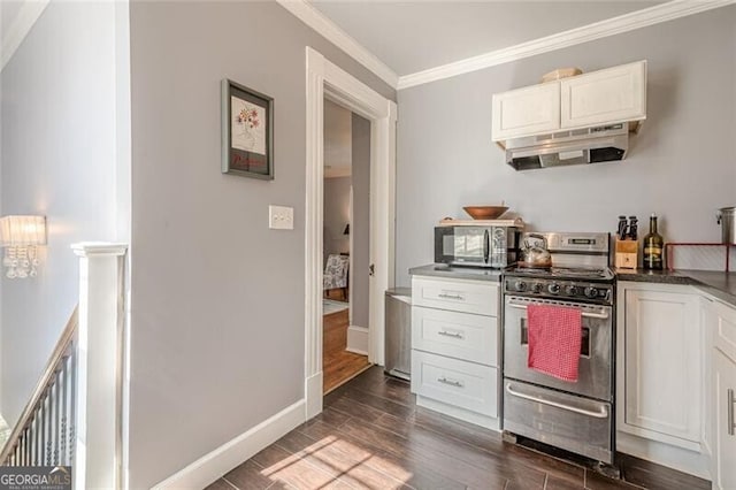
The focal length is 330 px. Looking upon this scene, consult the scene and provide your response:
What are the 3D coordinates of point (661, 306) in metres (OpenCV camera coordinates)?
(1.54, 0.32, 1.71)

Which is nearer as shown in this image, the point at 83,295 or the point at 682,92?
the point at 83,295

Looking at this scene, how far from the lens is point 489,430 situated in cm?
205

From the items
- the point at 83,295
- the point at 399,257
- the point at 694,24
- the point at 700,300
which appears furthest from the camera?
the point at 399,257

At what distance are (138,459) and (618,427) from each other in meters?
2.38

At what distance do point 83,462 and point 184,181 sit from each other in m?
1.18

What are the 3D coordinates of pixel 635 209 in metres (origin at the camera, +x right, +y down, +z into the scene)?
(1.81, -0.24, 2.21)

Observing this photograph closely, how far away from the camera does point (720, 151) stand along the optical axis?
200 centimetres

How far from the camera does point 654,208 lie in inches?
85.0

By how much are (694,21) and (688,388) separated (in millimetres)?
2206

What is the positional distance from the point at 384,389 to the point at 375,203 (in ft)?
5.42

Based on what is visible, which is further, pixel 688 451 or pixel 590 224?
pixel 590 224

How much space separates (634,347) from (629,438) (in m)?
0.53

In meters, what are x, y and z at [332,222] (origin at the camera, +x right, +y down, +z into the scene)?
(-0.84, -0.54, 7.83)

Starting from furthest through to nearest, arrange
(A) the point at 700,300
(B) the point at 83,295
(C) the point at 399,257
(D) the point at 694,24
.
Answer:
1. (C) the point at 399,257
2. (D) the point at 694,24
3. (A) the point at 700,300
4. (B) the point at 83,295

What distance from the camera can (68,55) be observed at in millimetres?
2080

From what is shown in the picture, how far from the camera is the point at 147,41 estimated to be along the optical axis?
1.36 metres

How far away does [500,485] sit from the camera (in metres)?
1.58

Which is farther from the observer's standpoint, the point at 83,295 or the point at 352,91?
the point at 352,91

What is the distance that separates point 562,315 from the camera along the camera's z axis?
1751 millimetres

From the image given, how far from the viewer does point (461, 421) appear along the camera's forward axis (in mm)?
2150

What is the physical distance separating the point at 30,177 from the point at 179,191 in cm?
238

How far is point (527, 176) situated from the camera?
2576 millimetres
